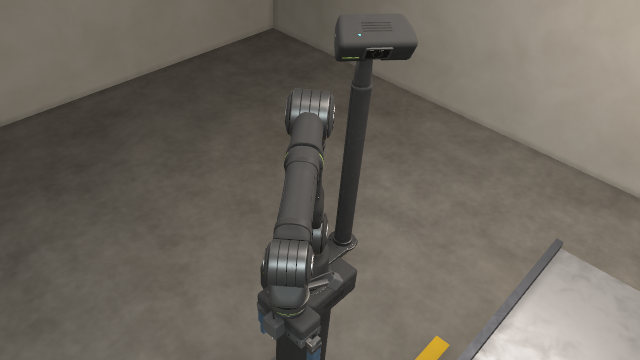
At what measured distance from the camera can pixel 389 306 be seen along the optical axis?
2.544m

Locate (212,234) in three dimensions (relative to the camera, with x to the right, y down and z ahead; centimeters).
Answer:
(-56.8, 28.8, 283.8)

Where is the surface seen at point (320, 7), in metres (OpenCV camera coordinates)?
(0.004, -1.414, 4.406)

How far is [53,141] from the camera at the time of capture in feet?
11.085

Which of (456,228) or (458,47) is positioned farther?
(458,47)

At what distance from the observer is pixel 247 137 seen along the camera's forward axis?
11.627ft

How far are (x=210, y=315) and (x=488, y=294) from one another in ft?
4.399

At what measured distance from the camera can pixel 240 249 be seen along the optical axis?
108.95 inches

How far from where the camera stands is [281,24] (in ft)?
15.793

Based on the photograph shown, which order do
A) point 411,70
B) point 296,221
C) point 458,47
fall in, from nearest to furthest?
point 296,221 < point 458,47 < point 411,70

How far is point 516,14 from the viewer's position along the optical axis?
3325 mm

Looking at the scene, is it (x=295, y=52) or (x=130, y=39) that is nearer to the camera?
(x=130, y=39)

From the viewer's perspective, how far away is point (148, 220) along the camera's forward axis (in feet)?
9.477

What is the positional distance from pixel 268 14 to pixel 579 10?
2.645 metres

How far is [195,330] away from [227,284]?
0.937ft

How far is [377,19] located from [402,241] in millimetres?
1859

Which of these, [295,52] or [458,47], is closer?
[458,47]

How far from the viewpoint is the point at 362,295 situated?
258.5cm

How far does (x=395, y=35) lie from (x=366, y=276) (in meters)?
1.710

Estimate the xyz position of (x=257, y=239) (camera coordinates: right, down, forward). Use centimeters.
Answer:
(-32.9, 31.3, 283.0)

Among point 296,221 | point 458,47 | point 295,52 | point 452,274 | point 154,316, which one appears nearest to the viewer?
point 296,221

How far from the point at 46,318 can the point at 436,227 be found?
1986 millimetres

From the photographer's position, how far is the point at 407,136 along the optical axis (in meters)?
3.671
